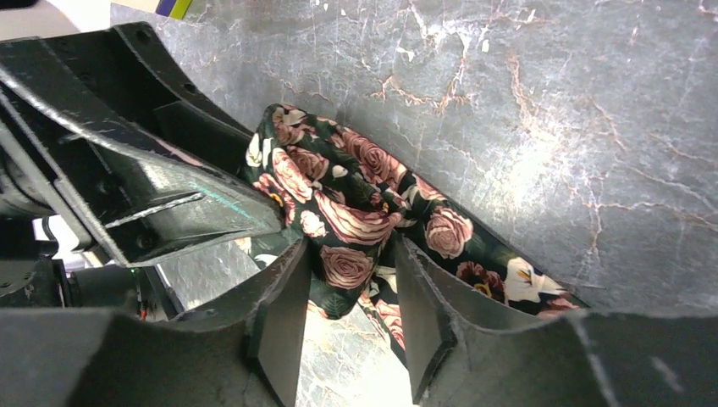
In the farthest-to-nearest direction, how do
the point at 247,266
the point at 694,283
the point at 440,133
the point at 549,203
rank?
the point at 247,266 > the point at 440,133 > the point at 549,203 > the point at 694,283

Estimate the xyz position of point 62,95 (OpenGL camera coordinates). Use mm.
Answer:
(-112, 42, -138)

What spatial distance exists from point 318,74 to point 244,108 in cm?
7.7

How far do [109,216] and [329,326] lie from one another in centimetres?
11.7

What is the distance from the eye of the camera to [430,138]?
14.4cm

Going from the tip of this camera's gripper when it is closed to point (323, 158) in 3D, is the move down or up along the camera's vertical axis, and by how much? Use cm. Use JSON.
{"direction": "up", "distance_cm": 3.5}

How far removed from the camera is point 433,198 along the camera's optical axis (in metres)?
0.141

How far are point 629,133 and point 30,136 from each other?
0.661 feet

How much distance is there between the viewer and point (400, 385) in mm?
165

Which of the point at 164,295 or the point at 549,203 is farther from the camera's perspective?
the point at 164,295

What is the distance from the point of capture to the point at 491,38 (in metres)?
0.123

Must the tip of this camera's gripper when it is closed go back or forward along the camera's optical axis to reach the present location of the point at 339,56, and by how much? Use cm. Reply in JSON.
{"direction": "forward", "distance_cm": 2.5}

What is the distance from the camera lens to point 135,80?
18.1cm

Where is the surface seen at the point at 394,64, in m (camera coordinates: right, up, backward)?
(0.015, 0.058, -0.153)

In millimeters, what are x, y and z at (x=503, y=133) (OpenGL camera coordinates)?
(49, 24, -123)

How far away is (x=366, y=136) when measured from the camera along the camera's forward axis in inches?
6.57

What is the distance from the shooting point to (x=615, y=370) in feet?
0.101

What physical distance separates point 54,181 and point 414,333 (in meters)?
0.158

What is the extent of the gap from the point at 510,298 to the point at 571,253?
0.024 metres

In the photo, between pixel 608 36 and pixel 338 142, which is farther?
pixel 338 142

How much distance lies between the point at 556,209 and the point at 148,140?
152mm

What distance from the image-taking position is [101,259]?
167 mm

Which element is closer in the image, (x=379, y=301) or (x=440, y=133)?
(x=440, y=133)

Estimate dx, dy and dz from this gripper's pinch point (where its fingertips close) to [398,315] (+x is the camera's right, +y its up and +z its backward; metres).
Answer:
(0.019, -0.030, -0.007)

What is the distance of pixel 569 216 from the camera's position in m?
0.112

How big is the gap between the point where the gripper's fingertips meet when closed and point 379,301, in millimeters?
30

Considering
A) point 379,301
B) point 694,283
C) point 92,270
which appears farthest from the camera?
point 92,270
